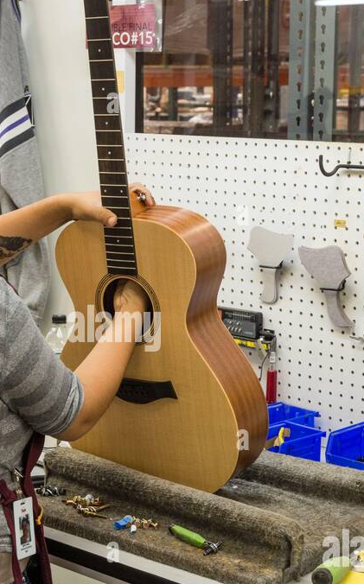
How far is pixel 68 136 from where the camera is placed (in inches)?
111

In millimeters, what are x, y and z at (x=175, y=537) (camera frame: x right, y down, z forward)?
(-9, 394, 1847)

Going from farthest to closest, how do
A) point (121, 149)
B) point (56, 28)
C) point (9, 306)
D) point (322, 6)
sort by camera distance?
point (56, 28) → point (322, 6) → point (121, 149) → point (9, 306)

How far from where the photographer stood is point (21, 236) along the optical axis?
6.53ft

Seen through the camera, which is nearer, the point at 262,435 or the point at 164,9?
the point at 262,435

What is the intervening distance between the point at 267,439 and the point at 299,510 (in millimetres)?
262

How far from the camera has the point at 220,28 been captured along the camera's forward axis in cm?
265

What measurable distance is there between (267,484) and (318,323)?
416mm

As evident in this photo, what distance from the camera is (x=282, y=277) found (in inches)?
93.6

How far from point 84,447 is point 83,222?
0.41 meters

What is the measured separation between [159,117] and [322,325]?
2.18 ft

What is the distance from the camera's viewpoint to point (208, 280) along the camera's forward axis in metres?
1.95

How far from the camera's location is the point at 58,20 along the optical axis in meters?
2.81

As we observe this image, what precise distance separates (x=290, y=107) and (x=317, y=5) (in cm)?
20

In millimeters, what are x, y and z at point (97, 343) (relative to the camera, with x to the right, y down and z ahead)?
(-140, 85, 1923)

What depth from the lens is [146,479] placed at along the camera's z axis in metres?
1.96

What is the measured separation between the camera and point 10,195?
282cm

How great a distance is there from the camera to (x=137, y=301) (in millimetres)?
1947

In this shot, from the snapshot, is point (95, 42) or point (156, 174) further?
point (156, 174)

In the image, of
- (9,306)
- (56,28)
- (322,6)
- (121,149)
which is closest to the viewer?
(9,306)

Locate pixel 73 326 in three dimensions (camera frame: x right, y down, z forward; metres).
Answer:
(-0.20, 0.06, 2.11)

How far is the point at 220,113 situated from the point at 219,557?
1.19 meters

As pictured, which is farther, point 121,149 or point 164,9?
point 164,9
